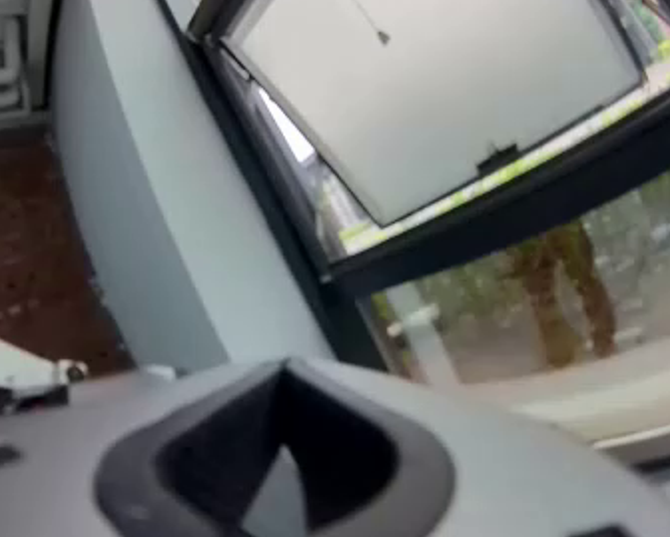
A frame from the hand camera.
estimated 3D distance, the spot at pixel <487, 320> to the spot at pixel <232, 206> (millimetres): 1678
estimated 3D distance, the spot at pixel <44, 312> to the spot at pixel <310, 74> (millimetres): 1576
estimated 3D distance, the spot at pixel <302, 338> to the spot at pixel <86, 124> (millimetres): 969
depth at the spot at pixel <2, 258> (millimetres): 936
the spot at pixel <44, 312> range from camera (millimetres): 1055
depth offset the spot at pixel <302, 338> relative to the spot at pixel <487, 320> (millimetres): -1076
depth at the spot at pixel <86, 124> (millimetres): 709
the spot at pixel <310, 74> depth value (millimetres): 740
